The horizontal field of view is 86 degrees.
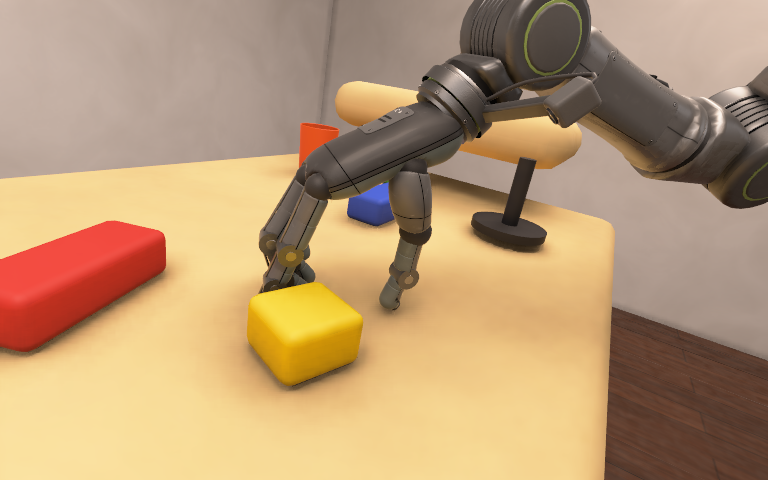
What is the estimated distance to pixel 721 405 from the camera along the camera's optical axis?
1.630 m

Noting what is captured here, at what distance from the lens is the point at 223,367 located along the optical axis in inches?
10.29

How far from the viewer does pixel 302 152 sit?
755 millimetres

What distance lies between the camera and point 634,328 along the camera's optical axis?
6.989 ft

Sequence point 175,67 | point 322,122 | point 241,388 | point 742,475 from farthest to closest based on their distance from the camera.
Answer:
point 322,122
point 175,67
point 742,475
point 241,388

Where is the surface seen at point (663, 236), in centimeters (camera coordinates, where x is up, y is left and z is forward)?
(1.8, -145.6, 214.0)

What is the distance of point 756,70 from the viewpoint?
5.981 ft

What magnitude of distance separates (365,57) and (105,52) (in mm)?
1518

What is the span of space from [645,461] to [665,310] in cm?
120.4

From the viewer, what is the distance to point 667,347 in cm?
200.0

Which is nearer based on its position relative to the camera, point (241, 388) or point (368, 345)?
point (241, 388)

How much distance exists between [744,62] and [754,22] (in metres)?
0.161

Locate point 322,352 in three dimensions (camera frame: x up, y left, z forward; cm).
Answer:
(-7.0, 3.8, 25.6)

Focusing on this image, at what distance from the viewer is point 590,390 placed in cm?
31.0

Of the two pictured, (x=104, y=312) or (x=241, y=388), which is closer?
(x=241, y=388)

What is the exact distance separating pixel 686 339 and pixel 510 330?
230.8 centimetres

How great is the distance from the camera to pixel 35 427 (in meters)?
0.201

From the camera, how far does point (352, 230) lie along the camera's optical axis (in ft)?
1.759

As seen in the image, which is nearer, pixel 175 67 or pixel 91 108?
pixel 91 108

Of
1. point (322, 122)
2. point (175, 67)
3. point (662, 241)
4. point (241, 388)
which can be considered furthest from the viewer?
point (322, 122)

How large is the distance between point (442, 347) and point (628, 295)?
2.372 metres

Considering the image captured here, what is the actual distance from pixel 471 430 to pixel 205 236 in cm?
33.4

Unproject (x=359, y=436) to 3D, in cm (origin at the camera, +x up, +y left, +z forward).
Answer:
(-11.0, 1.4, 22.9)
